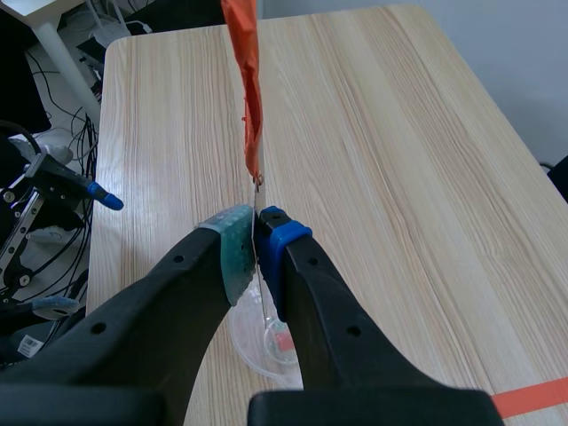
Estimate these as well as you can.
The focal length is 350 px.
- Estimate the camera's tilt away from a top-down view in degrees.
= 29
